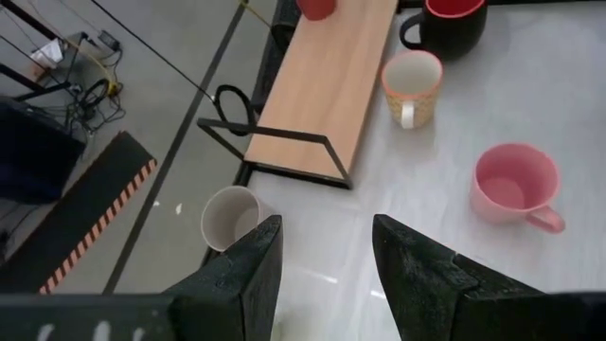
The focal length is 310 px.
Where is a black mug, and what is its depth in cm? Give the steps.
Pixel: (451, 19)
Endpoints: (401, 30), (482, 30)
Apparent size = 482 − 401 = 81 px
Physical size ≈ 12.7 cm
Depth = focal length × physical size ÷ apparent size = 310 × 12.7 ÷ 81 = 48.6 cm
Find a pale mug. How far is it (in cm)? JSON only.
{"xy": [516, 176], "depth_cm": 41.8}
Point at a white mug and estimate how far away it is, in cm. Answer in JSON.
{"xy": [234, 212], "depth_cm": 53.6}
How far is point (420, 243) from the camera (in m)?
0.078
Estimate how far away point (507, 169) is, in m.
0.417
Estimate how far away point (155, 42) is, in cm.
238.8
